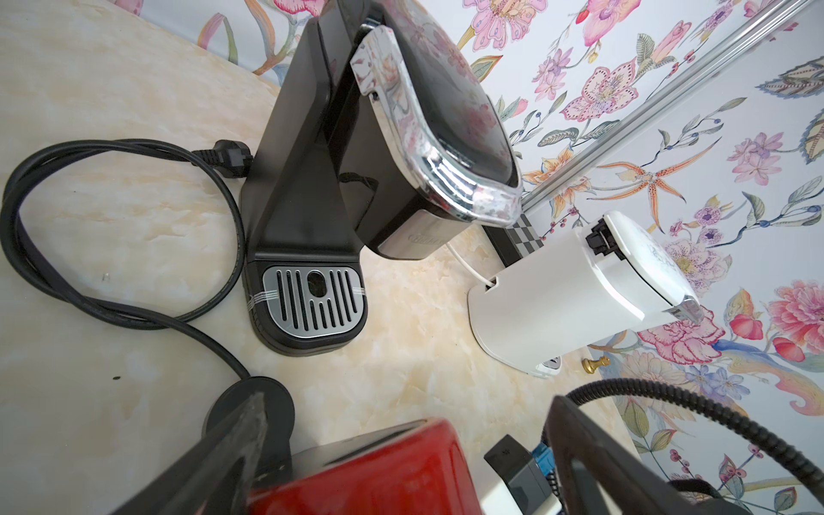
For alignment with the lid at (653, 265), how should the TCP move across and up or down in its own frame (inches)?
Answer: 10.4 in right; 2.5 in down.
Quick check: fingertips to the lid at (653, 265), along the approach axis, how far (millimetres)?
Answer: Approx. 207 mm.
